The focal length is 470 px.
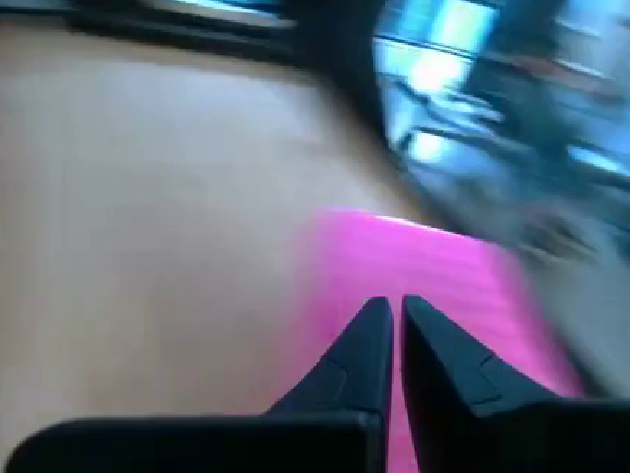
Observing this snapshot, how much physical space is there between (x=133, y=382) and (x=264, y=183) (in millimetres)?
201

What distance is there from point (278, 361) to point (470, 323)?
4.21 inches

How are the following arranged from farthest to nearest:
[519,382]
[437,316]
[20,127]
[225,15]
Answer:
[225,15]
[20,127]
[437,316]
[519,382]

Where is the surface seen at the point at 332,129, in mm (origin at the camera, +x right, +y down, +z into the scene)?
(20, -116, 506)

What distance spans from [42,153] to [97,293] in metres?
0.133

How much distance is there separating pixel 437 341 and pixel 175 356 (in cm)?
19.5

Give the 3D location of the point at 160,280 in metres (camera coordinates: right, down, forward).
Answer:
(-0.089, 0.026, 0.279)

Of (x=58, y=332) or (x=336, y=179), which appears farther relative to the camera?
(x=336, y=179)

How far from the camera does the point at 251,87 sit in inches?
20.42

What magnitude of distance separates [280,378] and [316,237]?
0.129 meters

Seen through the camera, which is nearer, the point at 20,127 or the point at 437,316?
the point at 437,316

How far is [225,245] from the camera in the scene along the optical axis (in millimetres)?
319

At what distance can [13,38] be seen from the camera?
0.434 m

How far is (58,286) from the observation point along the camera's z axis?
0.256 m

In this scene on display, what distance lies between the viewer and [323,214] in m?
0.381

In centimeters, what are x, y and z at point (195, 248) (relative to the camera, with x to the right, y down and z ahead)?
(-7.6, 0.8, 30.7)

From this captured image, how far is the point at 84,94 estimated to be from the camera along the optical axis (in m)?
0.401

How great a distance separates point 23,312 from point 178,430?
0.243 metres

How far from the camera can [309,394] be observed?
62mm

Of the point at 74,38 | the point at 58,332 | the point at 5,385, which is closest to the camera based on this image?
the point at 5,385

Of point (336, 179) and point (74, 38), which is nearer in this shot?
point (336, 179)

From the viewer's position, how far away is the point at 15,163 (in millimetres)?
316

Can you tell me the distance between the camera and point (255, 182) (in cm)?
38.5
